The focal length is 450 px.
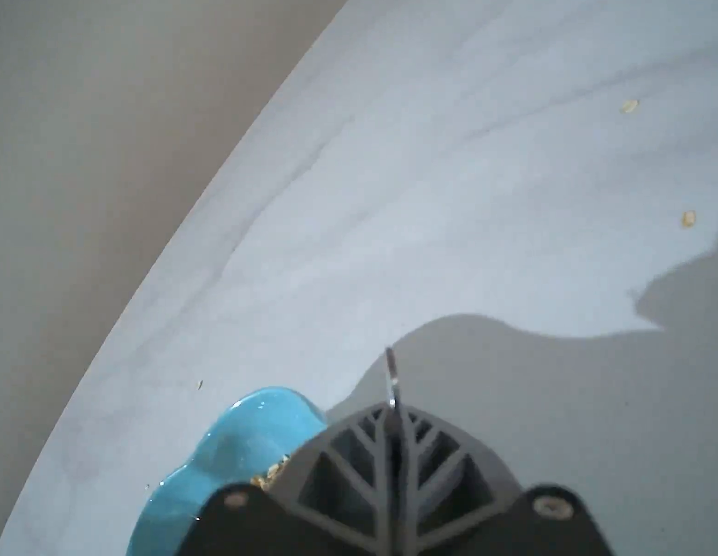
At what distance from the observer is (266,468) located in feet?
0.685

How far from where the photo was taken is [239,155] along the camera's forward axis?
72.9 cm

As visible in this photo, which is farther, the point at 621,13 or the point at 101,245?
the point at 101,245

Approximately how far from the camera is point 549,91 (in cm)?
23.9

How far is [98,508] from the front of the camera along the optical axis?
405 mm

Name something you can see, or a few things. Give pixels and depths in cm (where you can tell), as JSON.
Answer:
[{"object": "blue bowl", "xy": [175, 513], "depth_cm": 21.4}, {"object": "scooper", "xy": [390, 377]}]

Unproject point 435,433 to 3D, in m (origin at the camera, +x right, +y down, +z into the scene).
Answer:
(0.018, 0.037, 0.104)

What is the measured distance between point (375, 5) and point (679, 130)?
61.4 cm

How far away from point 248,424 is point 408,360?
78 millimetres

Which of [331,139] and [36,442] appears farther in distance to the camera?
[36,442]

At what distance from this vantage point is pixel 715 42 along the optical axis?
16.9 centimetres

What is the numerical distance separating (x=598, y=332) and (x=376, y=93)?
14.05 inches

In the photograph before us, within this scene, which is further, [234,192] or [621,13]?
[234,192]

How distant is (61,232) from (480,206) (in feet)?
2.755

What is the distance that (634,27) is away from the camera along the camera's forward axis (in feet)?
0.702

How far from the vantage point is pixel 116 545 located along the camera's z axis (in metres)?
0.338

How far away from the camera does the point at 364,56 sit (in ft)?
1.748

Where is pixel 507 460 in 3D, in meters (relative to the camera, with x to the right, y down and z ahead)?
(0.051, 0.064, 0.149)
